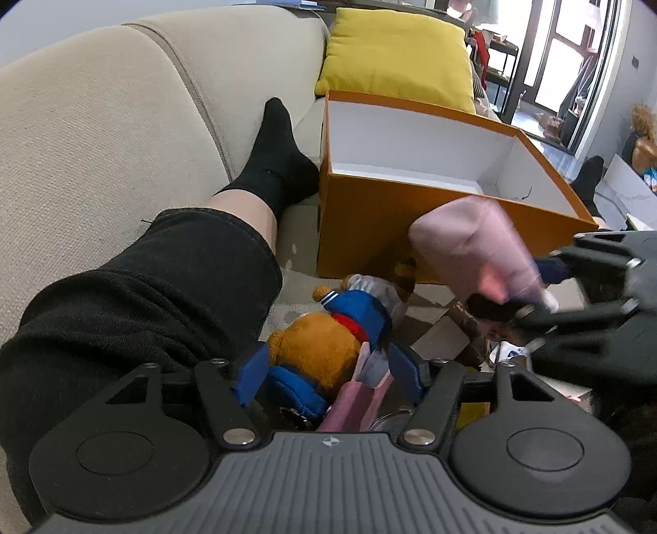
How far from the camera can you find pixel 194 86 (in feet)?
0.98

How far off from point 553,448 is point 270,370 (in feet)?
0.55

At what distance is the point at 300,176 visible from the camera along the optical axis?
0.40 metres

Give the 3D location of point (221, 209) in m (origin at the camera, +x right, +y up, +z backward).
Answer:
(-0.097, 0.061, -0.260)

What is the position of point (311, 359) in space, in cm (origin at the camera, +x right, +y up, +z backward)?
(-1.2, -5.2, -19.2)

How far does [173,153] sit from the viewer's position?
26.9 cm

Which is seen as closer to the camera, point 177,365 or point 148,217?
point 177,365

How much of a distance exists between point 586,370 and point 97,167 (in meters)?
0.34

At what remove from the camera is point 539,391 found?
7.2 cm

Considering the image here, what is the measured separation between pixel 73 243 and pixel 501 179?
0.55 meters

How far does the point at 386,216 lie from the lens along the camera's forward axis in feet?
0.79

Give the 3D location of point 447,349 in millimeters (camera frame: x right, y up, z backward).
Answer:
(99, -61, -242)

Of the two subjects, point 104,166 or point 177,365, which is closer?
point 177,365

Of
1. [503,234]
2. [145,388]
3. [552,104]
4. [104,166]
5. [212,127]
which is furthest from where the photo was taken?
[552,104]

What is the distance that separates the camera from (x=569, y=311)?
0.11m

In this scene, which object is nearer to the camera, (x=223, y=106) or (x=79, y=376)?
(x=79, y=376)

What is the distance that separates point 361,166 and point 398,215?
22.0cm

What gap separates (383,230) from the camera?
253 millimetres

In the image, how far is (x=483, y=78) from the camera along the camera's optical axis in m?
1.34

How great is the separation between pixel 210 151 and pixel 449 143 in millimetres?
326

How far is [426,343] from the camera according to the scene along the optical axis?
25.2 centimetres

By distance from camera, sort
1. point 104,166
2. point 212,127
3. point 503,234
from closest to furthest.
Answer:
point 503,234
point 104,166
point 212,127

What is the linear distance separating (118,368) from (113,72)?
27.9 cm
